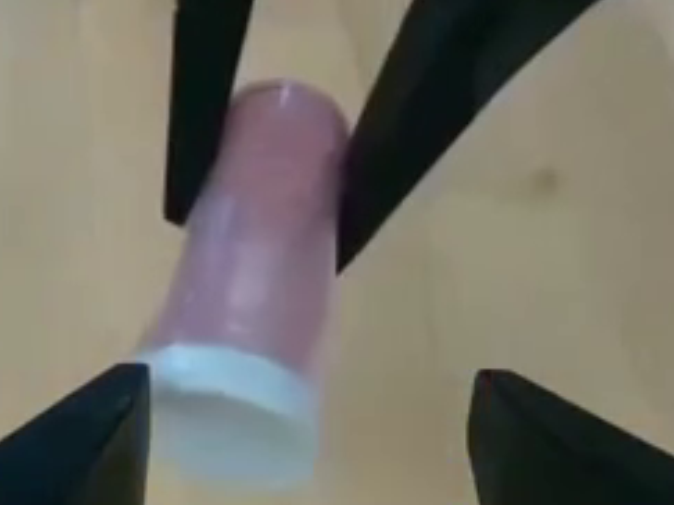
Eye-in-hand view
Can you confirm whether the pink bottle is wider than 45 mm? No.
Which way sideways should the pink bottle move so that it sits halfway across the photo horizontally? Right.
